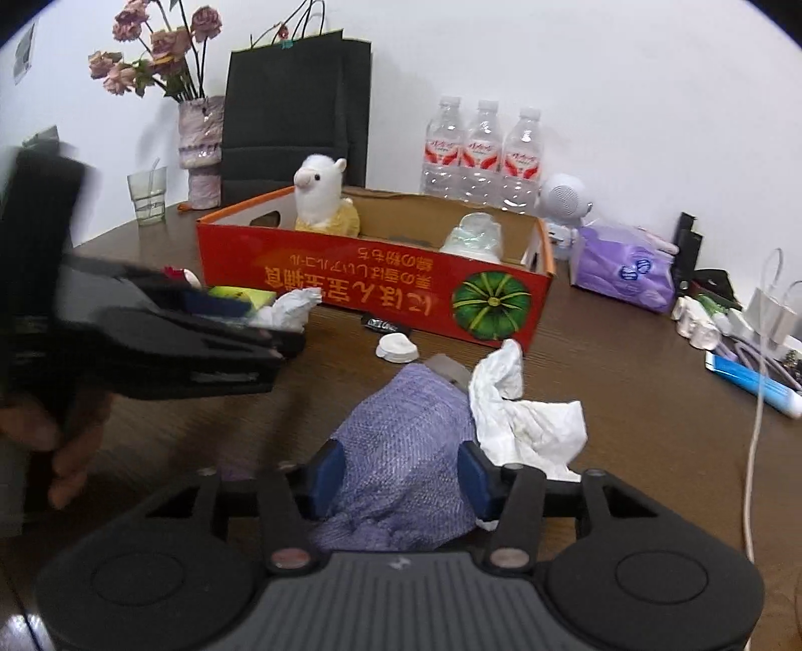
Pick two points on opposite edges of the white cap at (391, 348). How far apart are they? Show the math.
Actual size ≈ 2.9 cm
Edges: (376, 348), (417, 348)
Size in pixels = 417 − 376 = 41 px
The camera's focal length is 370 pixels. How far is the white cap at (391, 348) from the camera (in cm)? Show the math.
Distance = focal length × actual size ÷ size in pixels = 370 × 2.9 ÷ 41 = 26.2 cm
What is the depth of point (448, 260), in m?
0.256
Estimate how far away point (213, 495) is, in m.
0.074
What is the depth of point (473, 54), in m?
0.436
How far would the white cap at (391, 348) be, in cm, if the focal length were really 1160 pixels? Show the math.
Distance = focal length × actual size ÷ size in pixels = 1160 × 2.9 ÷ 41 = 82.0 cm
